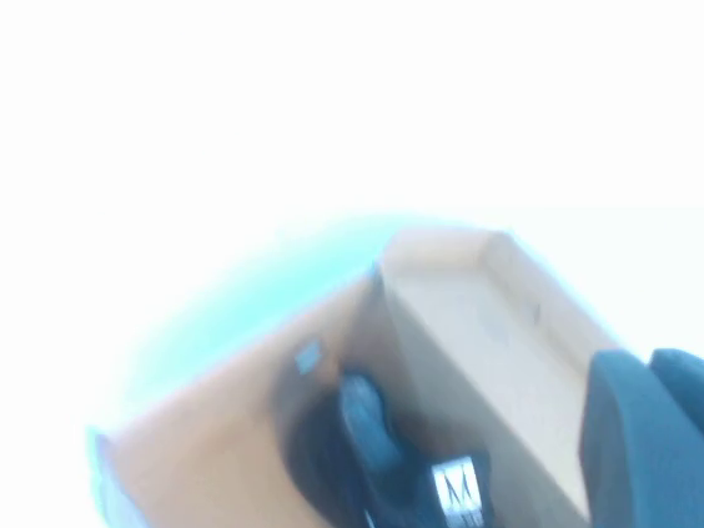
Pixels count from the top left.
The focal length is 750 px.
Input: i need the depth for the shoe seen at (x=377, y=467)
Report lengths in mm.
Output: approximately 478 millimeters
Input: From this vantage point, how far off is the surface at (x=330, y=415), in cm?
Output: approximately 51.0 centimeters
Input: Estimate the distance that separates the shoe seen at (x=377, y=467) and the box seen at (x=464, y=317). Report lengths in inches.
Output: approximately 4.9 inches
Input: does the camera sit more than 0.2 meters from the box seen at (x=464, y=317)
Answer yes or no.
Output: yes
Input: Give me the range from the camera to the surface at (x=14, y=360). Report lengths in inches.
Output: approximately 21.2 inches
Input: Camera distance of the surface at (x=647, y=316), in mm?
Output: approximately 663 millimeters
